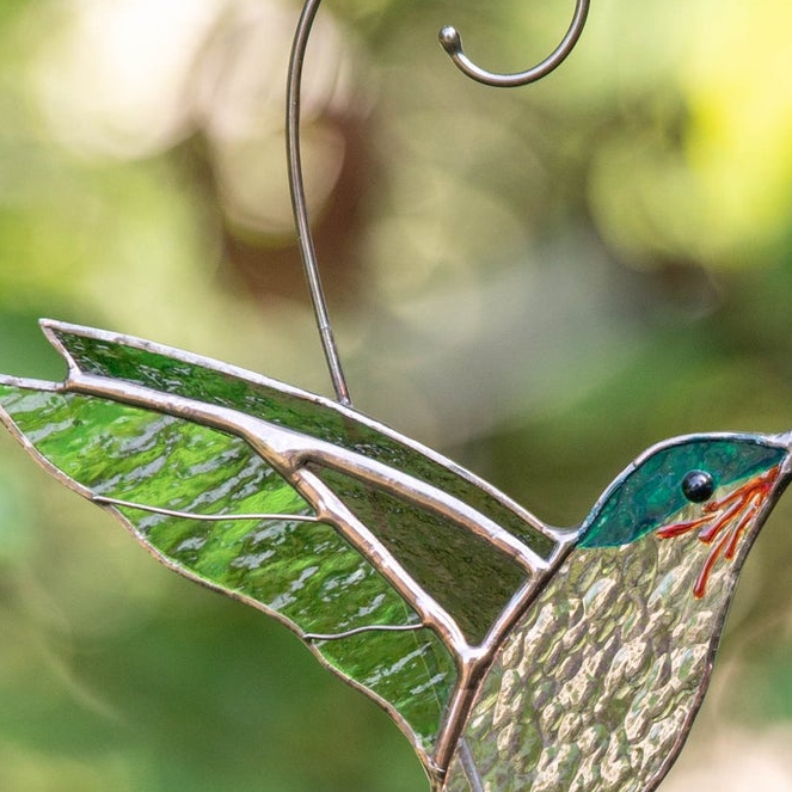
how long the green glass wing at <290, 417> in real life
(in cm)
7.9 cm.
